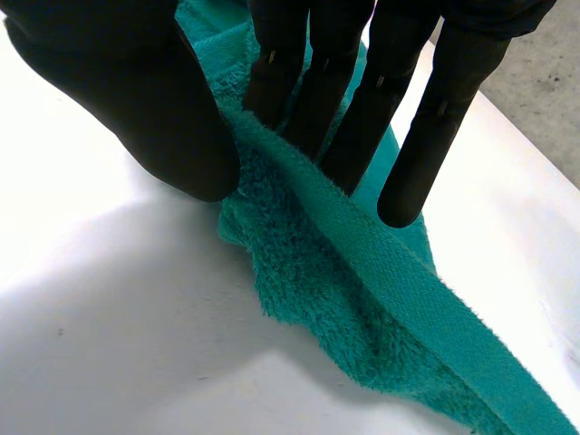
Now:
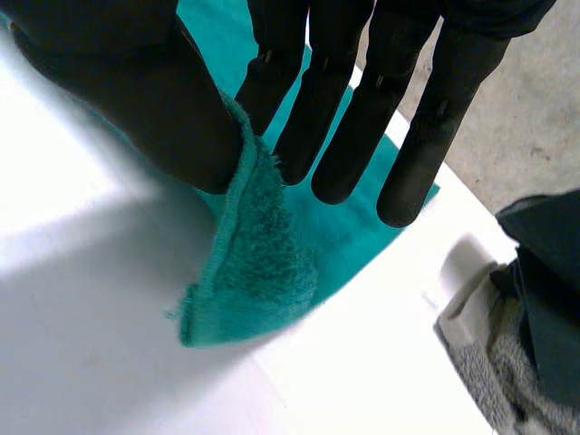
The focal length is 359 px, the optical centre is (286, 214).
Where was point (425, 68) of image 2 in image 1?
[552, 79]
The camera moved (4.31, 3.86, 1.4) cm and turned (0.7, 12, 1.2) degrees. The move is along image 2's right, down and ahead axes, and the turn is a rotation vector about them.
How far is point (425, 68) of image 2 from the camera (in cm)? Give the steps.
Match in image 1: (552, 79)
Lens distortion: small
With the camera's turn undone = (552, 79) rotated by (-0.7, -12, -1.2) degrees = (447, 95)
Disparity in y = 95 - 68 = 27 px
Pixels from centre = 95 - 214 = -119 px
Depth = (focal length × move down - pixels from centre × move ahead) / disparity = (359 × 3.86 - (-119) × 1.4) / 27 = (1385.74 - (-166.6)) / 27 = 1552.34 / 27 = 57.5 cm
